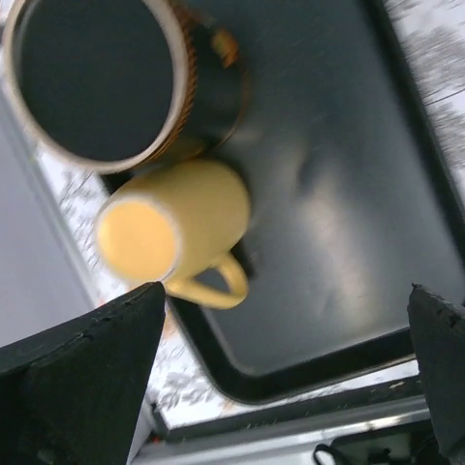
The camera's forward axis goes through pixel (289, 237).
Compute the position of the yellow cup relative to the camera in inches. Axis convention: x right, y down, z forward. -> (-2.6, -0.4, 9.2)
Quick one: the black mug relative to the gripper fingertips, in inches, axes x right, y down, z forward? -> (-3.1, -3.9, 2.3)
